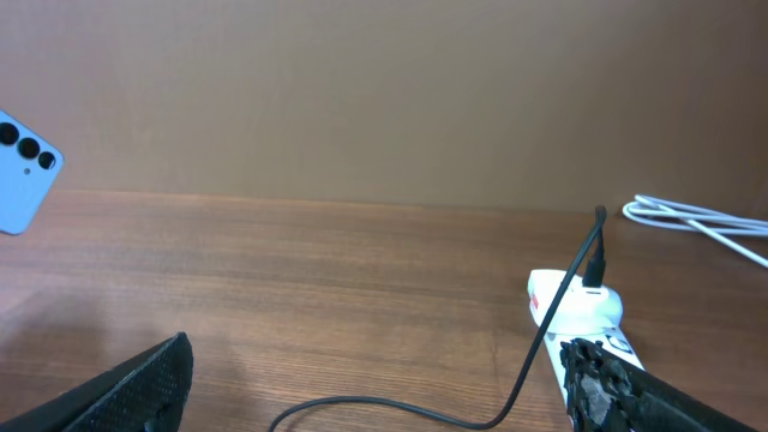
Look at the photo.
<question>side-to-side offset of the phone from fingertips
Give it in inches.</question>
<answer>Left 9.7 in</answer>
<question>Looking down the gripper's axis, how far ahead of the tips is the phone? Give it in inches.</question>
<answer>Around 7.4 in</answer>
